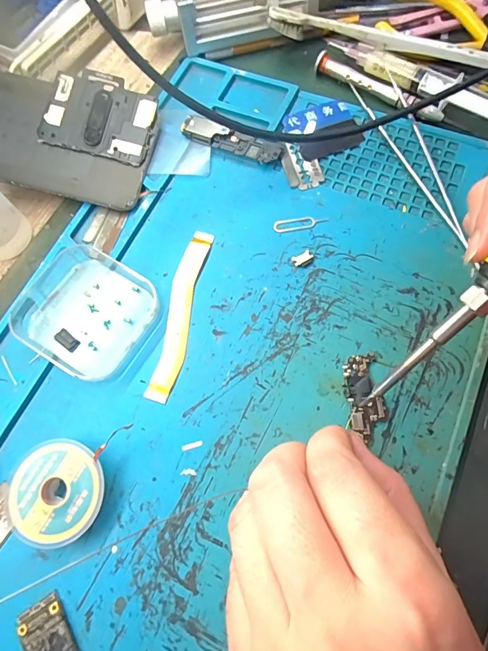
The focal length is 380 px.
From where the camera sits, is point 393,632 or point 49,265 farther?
point 49,265

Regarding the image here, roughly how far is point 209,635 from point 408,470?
115 mm

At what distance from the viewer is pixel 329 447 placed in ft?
0.464

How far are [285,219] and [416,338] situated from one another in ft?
0.334

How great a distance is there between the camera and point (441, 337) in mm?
169

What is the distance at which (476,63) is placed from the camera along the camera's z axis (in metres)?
0.253

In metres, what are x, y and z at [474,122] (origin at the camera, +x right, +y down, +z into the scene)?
(0.146, -0.129, 0.243)

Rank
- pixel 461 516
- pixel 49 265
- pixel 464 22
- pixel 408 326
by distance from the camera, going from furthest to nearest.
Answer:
pixel 464 22 → pixel 49 265 → pixel 408 326 → pixel 461 516

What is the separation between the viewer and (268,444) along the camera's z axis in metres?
0.190

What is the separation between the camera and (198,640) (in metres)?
0.165

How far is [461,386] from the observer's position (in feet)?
0.633

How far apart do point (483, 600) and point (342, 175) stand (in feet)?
0.751

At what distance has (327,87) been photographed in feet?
0.889

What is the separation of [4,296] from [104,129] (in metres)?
0.122

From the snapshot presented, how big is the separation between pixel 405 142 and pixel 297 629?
26.2 cm

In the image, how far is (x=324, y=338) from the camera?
0.207 metres

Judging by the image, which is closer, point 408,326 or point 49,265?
point 408,326

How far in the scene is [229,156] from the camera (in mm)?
250

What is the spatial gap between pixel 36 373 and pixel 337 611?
0.182m

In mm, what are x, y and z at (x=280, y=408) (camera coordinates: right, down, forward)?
(19, 42, 196)

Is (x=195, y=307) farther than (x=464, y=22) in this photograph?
No

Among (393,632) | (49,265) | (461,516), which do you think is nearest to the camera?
(393,632)

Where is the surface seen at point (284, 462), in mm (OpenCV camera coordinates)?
(15, 49, 137)
